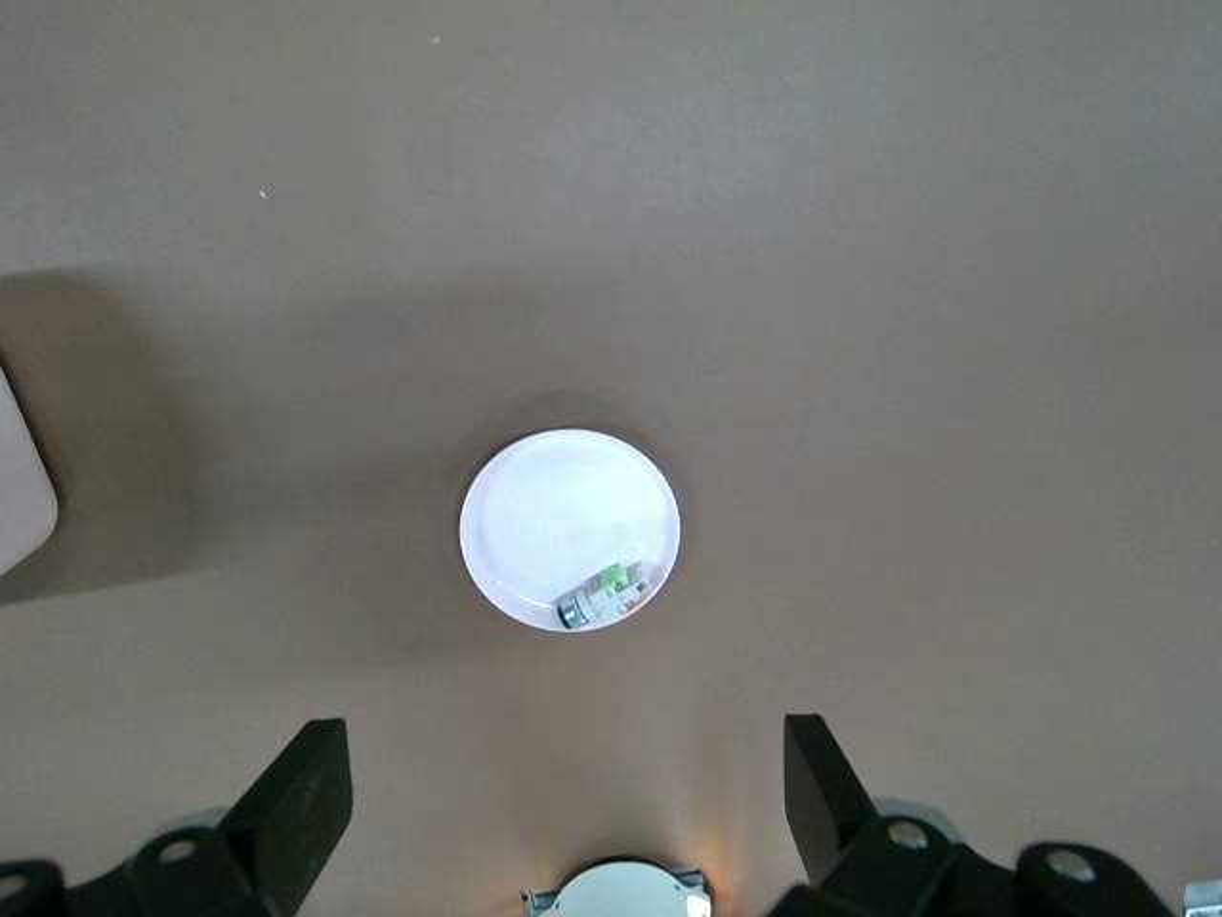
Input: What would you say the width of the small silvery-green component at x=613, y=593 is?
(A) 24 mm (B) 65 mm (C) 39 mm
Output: C
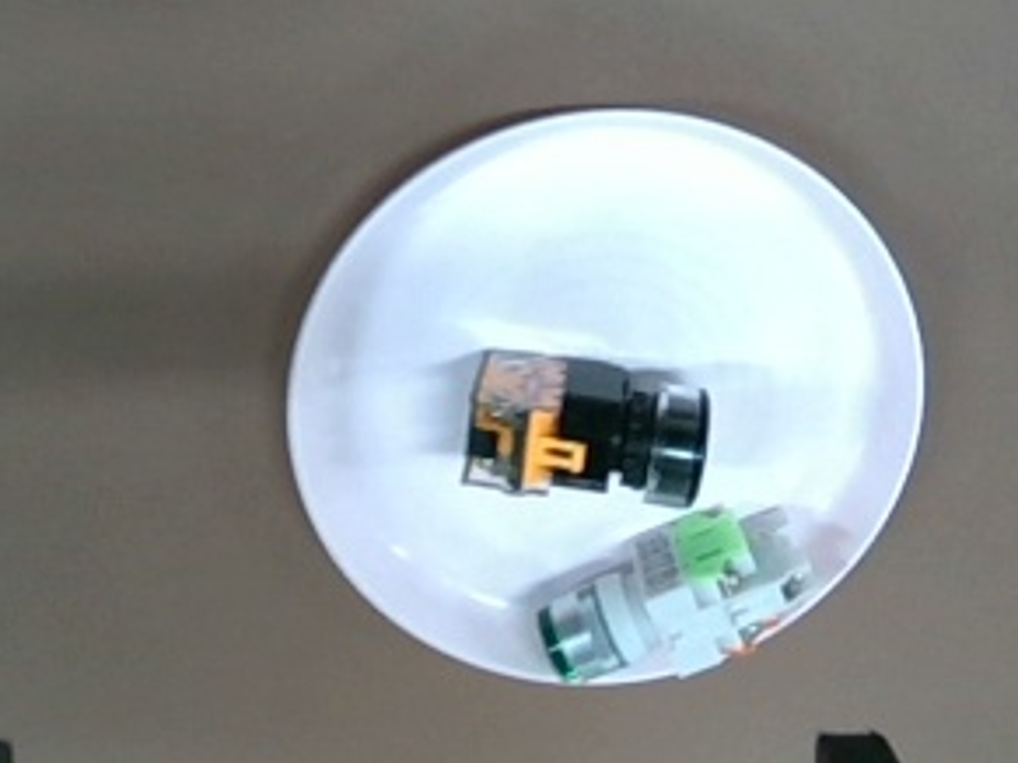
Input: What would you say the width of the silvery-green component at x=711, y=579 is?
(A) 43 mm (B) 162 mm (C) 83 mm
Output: A
